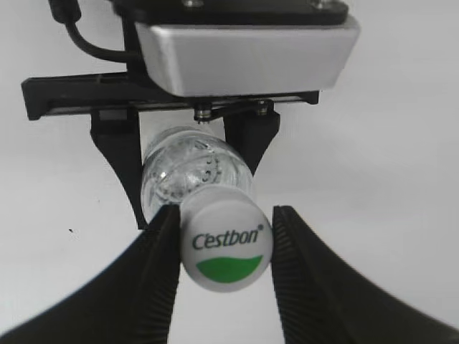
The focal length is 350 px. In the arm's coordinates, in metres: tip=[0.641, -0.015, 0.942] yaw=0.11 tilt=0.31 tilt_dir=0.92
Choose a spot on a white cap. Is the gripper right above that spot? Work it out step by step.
White cap: at (226, 247)
Going straight down, the gripper lands at: (227, 232)
Gap right in the picture ≈ -0.003 m
Gap up in the picture ≈ -0.001 m
Picture right, in the arm's axes = (cos(yaw), sin(yaw)) = (cos(0.11), sin(0.11)) = (0.994, 0.110)
Picture up, in the arm's axes = (-sin(yaw), cos(yaw)) = (-0.110, 0.994)
Move = gap right × picture right + gap up × picture up = -0.003 × (0.994, 0.110) + (-0.001) × (-0.110, 0.994) = (-0.003, -0.001) m
New position = tip + move = (0.641, -0.015) + (-0.003, -0.001) = (0.638, -0.016) m
Distance to move = √((-0.003)² + (-0.001)²) = 0.003 m
Lined up (within 0.02 m)? 0.003 < 0.02, so yes
